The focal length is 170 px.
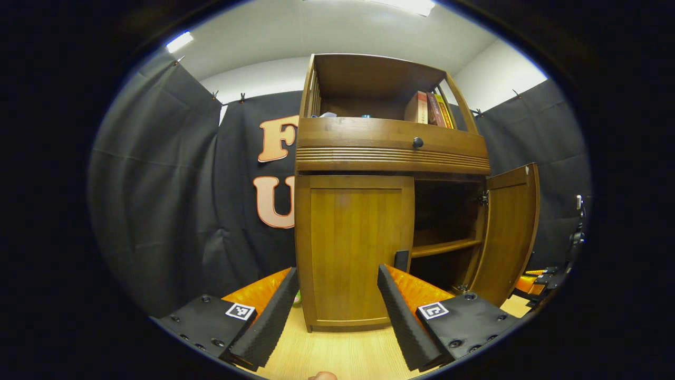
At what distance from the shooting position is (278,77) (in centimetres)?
110.4

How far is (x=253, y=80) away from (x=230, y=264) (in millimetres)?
1708

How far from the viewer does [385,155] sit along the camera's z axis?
37.4 centimetres

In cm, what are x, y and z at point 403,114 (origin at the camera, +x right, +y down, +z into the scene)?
(39.4, -52.2, 83.9)

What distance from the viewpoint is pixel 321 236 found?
375 mm

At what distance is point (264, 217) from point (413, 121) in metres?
0.97

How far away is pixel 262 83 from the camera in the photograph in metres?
1.09

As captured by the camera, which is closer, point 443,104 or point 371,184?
point 371,184

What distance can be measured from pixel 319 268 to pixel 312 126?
0.40 meters

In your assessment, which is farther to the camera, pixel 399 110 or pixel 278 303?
pixel 399 110

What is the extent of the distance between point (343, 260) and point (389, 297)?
0.29 meters

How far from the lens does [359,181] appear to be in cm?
37.8

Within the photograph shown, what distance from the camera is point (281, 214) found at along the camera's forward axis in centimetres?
91.8

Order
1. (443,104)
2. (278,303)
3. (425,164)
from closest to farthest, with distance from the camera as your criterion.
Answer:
(278,303) → (425,164) → (443,104)

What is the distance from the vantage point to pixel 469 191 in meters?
0.47

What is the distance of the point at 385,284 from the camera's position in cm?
11.8

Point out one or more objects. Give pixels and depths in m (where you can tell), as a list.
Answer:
- light wooden counter (337, 353)
- double-door shoe cabinet (389, 153): 0.375 m

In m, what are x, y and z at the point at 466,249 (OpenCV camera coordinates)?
(0.473, 0.236, 0.443)
